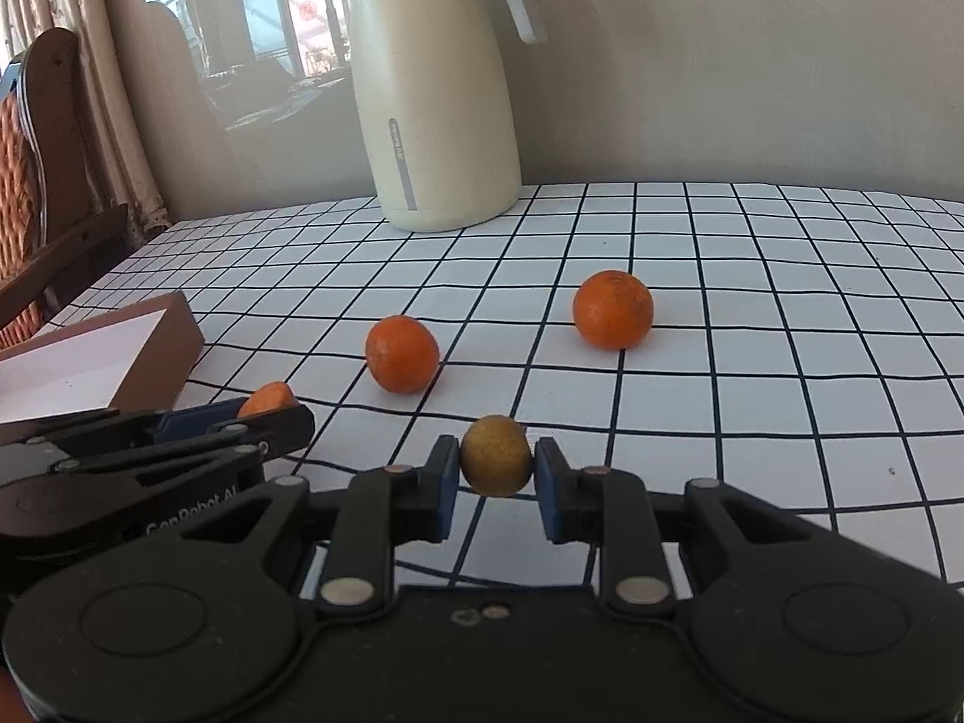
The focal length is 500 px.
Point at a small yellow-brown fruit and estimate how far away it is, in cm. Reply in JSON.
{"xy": [496, 455], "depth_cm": 13.2}
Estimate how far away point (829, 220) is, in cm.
33.9
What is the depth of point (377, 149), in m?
0.392
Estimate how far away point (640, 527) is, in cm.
7.4
